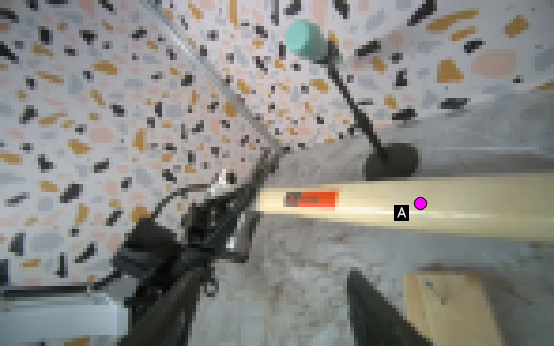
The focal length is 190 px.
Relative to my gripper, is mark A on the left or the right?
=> right
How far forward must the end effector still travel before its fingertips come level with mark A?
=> 30 mm
